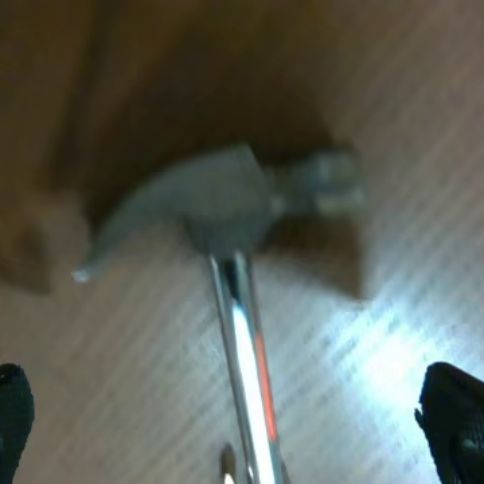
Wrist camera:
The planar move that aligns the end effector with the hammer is 0.3 centimeters right and 3.9 centimeters up.
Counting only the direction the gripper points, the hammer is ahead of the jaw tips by 2.2 centimeters.
